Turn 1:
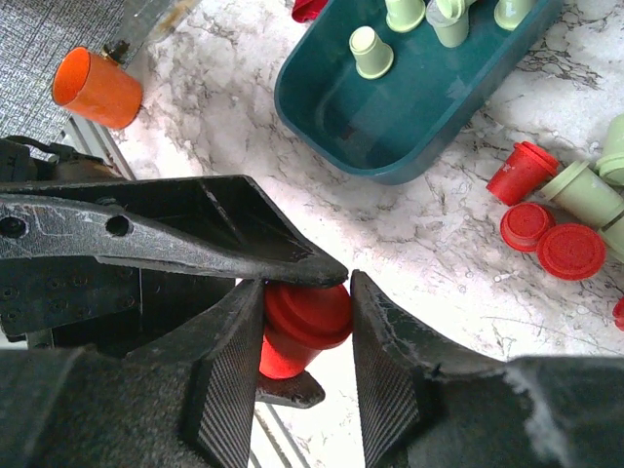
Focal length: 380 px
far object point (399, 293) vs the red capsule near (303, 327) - point (399, 293)
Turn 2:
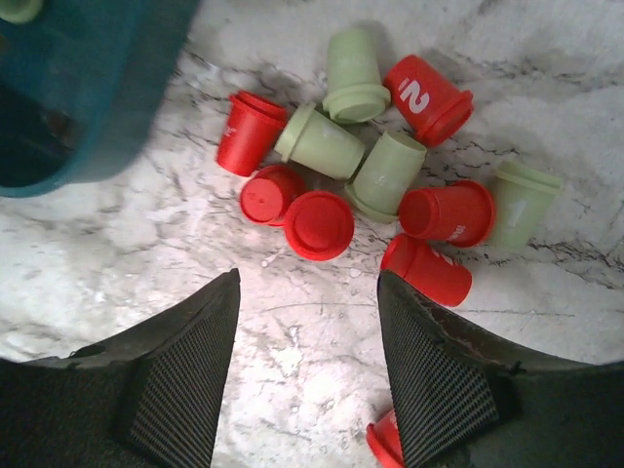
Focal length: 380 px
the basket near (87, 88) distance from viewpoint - 24.3 centimetres
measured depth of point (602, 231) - 21.6 centimetres
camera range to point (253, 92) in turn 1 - 45.2 centimetres
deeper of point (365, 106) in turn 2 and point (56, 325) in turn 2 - point (56, 325) in turn 2
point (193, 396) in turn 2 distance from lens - 9.1 centimetres
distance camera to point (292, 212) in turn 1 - 39.4 centimetres
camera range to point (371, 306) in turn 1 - 10.5 centimetres
